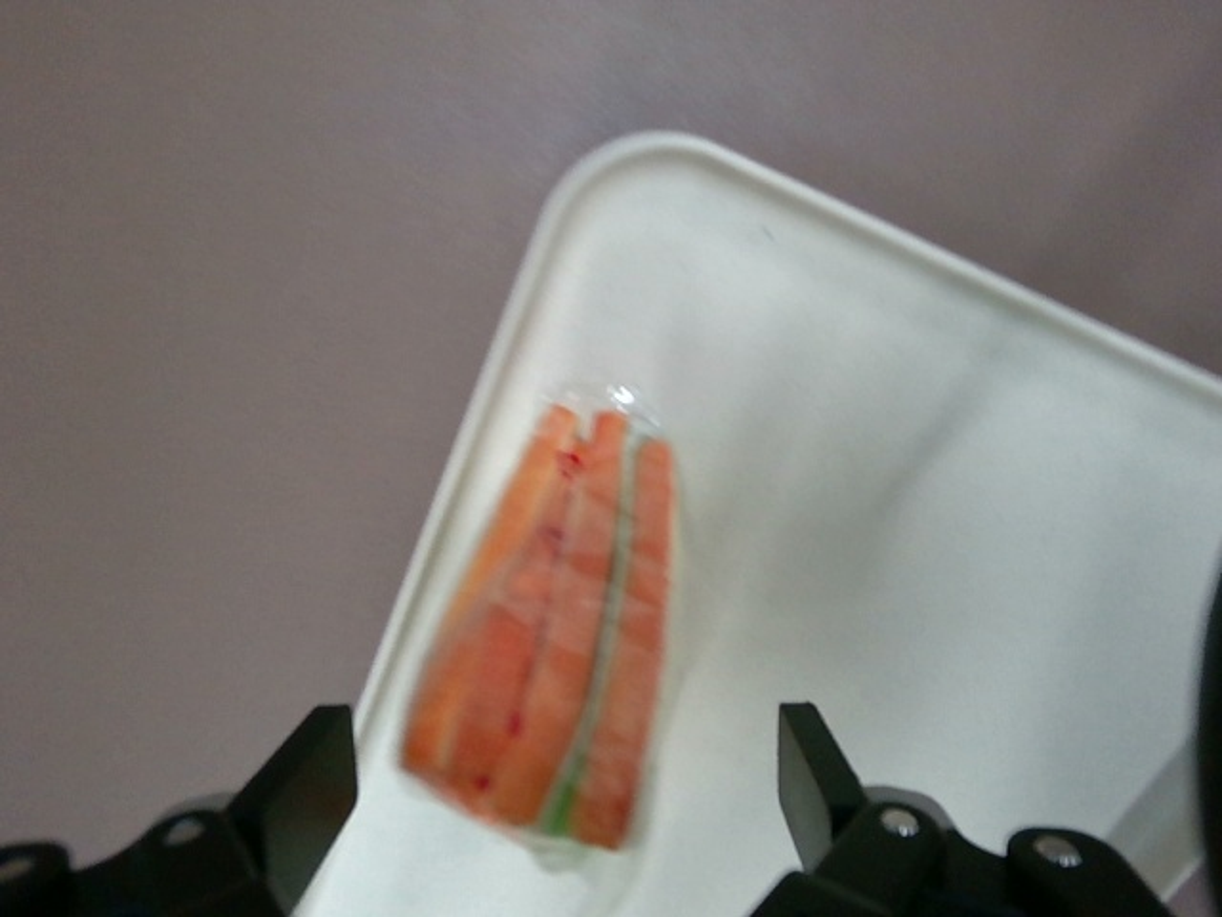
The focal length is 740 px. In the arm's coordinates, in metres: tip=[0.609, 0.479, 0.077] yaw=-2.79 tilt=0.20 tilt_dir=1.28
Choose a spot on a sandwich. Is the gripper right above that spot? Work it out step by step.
Sandwich: at (560, 642)
Where the gripper would land: (607, 598)
Offset right in the image ≈ -0.012 m
Offset up in the image ≈ -0.009 m
Image right, in the arm's axes = (cos(yaw), sin(yaw)) = (cos(-2.79), sin(-2.79)) = (-0.939, -0.344)
Image up, in the arm's axes = (-sin(yaw), cos(yaw)) = (0.344, -0.939)
Move = offset right × image right + offset up × image up = -0.012 × (-0.939, -0.344) + (-0.009) × (0.344, -0.939) = (0.008, 0.013) m
Target = tip + move = (0.609, 0.479) + (0.008, 0.013) = (0.617, 0.492) m
Distance to move = √(0.008² + 0.013²) = 0.015 m
Lined up (within 0.02 m)? 0.015 < 0.02, so yes
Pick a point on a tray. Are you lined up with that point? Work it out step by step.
Tray: at (915, 495)
Where the gripper would land: (607, 598)
Offset right in the image ≈ 0.087 m
Offset up in the image ≈ 0.023 m
Image right, in the arm's axes = (cos(yaw), sin(yaw)) = (cos(-2.79), sin(-2.79)) = (-0.939, -0.344)
Image up, in the arm's axes = (-sin(yaw), cos(yaw)) = (0.344, -0.939)
Move = offset right × image right + offset up × image up = 0.087 × (-0.939, -0.344) + 0.023 × (0.344, -0.939) = (-0.074, -0.052) m
Target = tip + move = (0.609, 0.479) + (-0.074, -0.052) = (0.535, 0.427) m
Distance to move = √((-0.074)² + (-0.052)²) = 0.090 m
Lined up (within 0.02 m)? 0.090 ≥ 0.02, so no
